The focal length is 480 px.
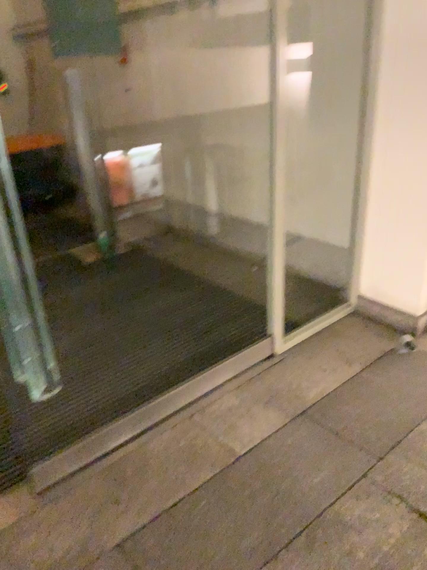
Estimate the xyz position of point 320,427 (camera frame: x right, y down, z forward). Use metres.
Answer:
(0.44, 0.60, 1.92)

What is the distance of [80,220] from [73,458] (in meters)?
3.20

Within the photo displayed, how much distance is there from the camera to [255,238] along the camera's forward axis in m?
3.45

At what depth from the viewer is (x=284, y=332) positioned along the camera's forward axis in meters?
2.58

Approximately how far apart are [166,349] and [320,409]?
2.83 feet

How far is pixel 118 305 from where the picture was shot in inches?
117

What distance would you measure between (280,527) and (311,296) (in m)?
1.63

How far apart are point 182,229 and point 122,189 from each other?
0.69 m

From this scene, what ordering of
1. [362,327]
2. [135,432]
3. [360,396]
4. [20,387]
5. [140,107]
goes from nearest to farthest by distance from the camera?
[135,432] < [360,396] < [20,387] < [362,327] < [140,107]

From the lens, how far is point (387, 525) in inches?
59.3

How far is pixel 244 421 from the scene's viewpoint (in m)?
1.98

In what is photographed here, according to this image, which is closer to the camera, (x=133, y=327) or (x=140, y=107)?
(x=133, y=327)

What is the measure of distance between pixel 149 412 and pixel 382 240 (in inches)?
60.1

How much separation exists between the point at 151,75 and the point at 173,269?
1.52 metres

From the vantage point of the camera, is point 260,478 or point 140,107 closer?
point 260,478

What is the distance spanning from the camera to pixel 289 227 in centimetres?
309

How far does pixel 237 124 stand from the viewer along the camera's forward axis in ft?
10.7

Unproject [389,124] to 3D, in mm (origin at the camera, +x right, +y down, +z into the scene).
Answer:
(865, -753, 2332)

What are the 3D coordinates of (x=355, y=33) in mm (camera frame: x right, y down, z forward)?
(747, -1278, 2484)

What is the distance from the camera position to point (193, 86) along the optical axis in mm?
3396

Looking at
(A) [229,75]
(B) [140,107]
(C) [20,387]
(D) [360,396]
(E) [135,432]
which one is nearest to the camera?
(E) [135,432]

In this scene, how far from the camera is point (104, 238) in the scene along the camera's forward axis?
372 cm

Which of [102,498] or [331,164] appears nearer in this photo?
[102,498]
